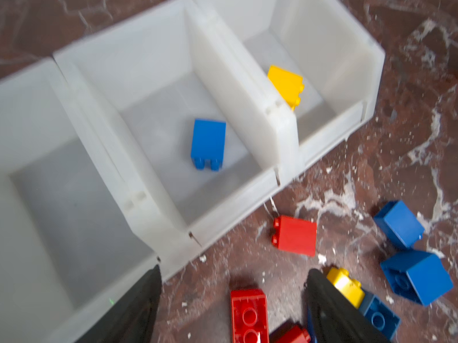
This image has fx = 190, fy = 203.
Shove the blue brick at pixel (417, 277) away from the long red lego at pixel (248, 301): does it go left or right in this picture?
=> right
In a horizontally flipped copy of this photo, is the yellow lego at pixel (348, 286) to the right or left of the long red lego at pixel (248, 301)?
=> left
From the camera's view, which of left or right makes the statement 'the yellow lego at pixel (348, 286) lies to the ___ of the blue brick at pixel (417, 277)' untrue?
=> right
